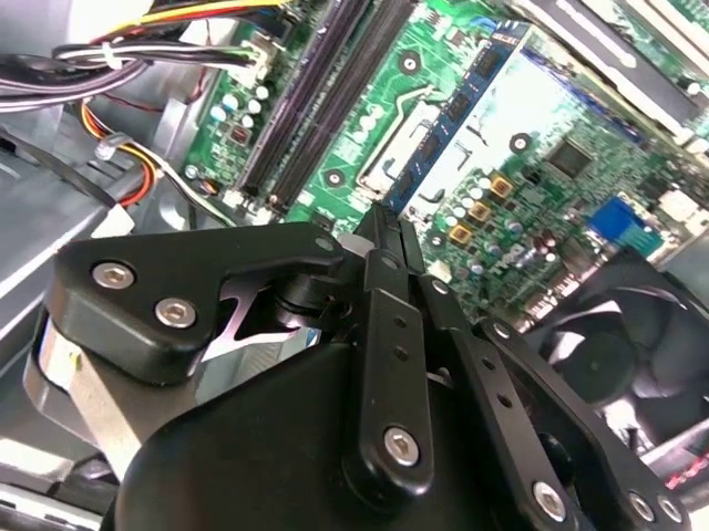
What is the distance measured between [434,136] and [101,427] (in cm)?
15.3

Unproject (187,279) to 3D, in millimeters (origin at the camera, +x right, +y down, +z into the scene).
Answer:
(-31, 3, 83)

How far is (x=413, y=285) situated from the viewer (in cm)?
13.0

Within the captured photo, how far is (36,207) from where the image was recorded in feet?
0.593

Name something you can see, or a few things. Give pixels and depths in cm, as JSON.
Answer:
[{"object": "ram", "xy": [418, 166], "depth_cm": 18.0}]

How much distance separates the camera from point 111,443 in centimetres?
7.0

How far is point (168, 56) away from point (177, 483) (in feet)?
0.583

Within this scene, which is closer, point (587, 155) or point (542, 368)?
point (542, 368)

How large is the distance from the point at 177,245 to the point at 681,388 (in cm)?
18.4

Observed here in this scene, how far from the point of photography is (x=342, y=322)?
115 millimetres

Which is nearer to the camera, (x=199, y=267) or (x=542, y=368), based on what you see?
(x=199, y=267)

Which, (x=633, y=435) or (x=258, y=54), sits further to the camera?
(x=258, y=54)

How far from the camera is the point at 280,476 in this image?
60mm

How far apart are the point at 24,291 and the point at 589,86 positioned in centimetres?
26.7

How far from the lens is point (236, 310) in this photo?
0.100 metres

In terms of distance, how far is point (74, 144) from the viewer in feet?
0.745

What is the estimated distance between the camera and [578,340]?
0.225 metres

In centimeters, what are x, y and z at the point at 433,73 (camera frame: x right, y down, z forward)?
(4.1, -9.7, 22.5)
